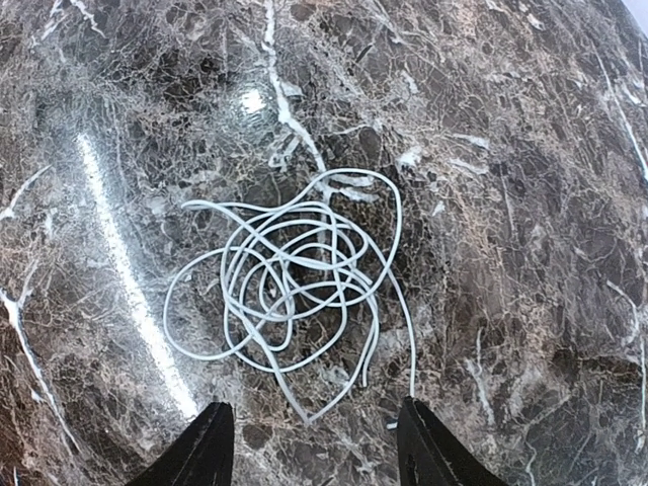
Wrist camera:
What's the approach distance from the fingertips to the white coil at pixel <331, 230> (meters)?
0.09 m.
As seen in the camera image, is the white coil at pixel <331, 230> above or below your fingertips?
Above.
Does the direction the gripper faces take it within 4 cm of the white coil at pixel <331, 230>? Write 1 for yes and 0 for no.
1
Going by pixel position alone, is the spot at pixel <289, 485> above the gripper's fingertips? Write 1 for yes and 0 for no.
0.
